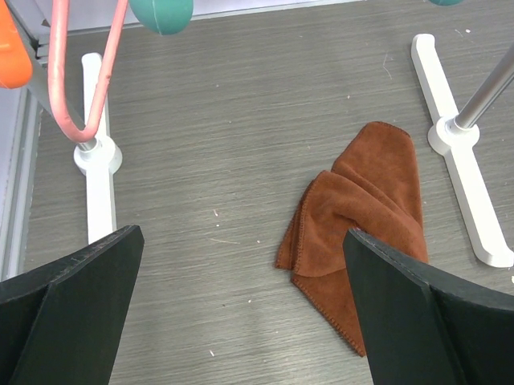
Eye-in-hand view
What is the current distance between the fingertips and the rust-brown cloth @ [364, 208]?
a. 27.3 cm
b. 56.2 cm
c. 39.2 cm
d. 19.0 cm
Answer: a
